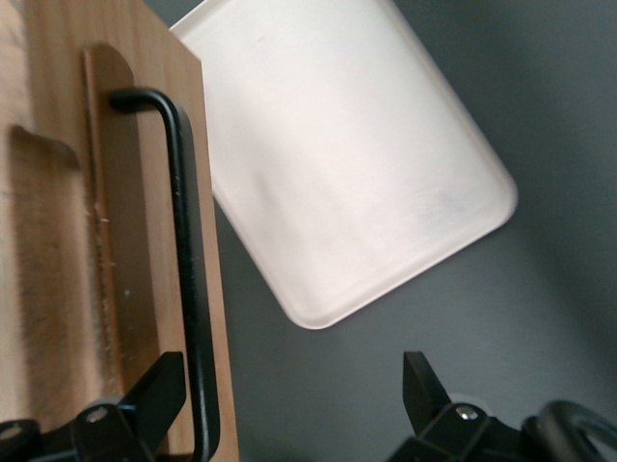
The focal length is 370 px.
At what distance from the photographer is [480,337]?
0.392 m

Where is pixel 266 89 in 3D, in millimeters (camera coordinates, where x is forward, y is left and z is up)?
(415, 52, 160)

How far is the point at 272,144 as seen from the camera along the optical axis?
418 mm

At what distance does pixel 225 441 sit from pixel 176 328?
6.8cm

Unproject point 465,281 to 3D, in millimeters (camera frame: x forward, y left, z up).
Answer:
(392, -161, -53)

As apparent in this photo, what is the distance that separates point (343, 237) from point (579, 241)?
0.788ft

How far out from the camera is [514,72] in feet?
1.237

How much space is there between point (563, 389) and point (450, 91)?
1.085ft

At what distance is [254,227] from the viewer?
1.398 ft

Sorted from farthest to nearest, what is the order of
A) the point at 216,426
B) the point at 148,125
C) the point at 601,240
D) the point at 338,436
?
the point at 338,436
the point at 601,240
the point at 148,125
the point at 216,426

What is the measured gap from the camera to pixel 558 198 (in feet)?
1.231

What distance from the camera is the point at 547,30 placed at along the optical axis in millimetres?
371

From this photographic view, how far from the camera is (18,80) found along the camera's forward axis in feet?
0.414

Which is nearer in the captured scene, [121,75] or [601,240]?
[121,75]

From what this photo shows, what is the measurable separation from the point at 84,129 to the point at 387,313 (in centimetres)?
33.8

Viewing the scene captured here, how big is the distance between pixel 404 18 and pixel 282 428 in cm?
47.9

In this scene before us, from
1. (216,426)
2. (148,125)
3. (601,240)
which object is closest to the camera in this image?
(216,426)

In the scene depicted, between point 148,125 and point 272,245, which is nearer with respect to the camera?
point 148,125

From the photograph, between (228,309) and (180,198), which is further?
(228,309)

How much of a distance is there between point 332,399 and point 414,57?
0.388 metres

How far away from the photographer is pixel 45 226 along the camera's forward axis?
13.3 centimetres

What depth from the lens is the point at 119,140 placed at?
0.160 m

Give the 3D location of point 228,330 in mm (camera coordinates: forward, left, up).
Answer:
(441, 100, -118)
